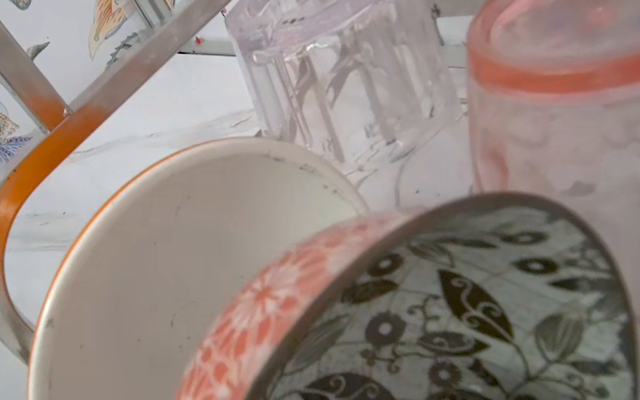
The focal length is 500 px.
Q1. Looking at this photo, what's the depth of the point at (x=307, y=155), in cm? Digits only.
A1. 14.8

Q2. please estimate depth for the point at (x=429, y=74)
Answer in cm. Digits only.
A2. 18.8

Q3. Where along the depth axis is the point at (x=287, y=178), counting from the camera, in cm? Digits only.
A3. 14.6

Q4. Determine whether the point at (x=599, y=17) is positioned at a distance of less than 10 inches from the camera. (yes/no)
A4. Yes.

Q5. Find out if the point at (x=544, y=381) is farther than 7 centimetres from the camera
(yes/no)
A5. Yes.

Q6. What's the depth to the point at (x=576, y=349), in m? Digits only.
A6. 0.132

